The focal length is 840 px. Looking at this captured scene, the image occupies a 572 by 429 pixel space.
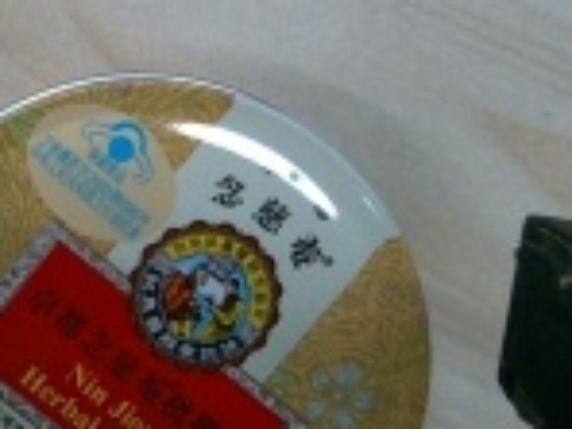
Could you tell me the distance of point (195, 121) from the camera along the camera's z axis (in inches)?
3.92

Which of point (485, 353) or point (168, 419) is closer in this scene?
point (168, 419)

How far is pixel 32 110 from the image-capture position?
0.095 metres

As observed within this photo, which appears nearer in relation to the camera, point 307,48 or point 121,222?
point 121,222

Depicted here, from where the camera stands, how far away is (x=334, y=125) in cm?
12.8

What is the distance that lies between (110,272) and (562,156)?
7.3 centimetres

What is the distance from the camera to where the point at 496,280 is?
0.449 feet

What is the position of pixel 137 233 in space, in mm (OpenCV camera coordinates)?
(-18, 2, 99)

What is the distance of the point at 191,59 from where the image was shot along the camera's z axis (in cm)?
12.2

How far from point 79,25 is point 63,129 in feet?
0.092

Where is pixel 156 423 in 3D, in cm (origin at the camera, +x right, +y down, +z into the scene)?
(-1.6, 2.5, 10.2)

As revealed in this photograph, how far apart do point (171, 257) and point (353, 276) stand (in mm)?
22

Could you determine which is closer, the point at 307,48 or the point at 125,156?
the point at 125,156

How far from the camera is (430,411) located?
5.38 inches

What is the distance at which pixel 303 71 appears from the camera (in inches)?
4.97

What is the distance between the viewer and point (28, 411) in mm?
98

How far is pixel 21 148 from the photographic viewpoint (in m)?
0.095

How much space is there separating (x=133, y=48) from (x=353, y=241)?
0.140 ft

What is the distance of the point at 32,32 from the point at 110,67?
0.040ft

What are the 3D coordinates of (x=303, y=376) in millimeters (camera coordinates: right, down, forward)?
(2, 20, 106)

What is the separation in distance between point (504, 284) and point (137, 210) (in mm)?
63
